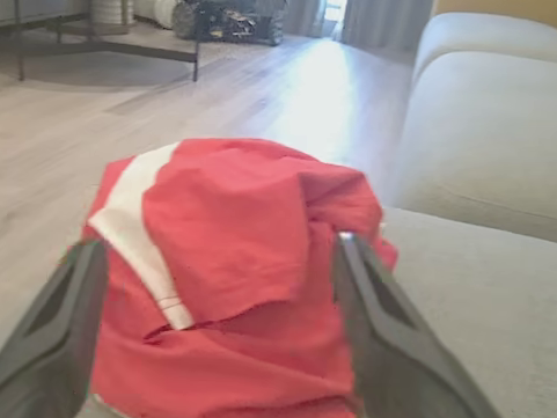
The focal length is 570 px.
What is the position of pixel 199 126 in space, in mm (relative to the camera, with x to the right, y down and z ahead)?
(-263, -274, 1865)

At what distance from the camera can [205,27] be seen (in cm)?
333.9

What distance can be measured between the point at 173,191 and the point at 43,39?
2.84 metres

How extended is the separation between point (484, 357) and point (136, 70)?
2.32 metres

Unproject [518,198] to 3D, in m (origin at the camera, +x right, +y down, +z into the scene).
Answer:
(0.283, -0.013, 0.706)

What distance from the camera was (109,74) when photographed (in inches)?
90.54

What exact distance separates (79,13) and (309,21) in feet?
5.25

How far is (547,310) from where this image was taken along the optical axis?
40.4 centimetres

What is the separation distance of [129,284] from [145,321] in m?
0.02

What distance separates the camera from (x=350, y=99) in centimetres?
245.4

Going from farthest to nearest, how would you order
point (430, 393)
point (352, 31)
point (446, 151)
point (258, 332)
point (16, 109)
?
point (352, 31) → point (16, 109) → point (446, 151) → point (258, 332) → point (430, 393)

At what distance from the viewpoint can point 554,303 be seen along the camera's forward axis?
0.41 meters

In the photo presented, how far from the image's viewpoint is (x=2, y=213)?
3.824ft

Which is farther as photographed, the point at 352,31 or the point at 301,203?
the point at 352,31

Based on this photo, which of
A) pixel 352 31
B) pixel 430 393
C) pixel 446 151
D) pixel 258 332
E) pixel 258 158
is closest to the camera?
pixel 430 393

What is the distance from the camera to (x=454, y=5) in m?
2.87

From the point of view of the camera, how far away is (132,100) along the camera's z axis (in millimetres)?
2034

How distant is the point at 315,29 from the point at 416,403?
397.8 centimetres

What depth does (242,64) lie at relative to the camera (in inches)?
111.66

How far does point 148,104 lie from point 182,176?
176.9cm

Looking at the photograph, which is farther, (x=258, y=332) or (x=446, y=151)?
(x=446, y=151)

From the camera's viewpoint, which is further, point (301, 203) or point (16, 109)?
point (16, 109)

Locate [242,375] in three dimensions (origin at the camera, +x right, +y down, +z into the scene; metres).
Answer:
(-0.017, 0.079, 0.269)
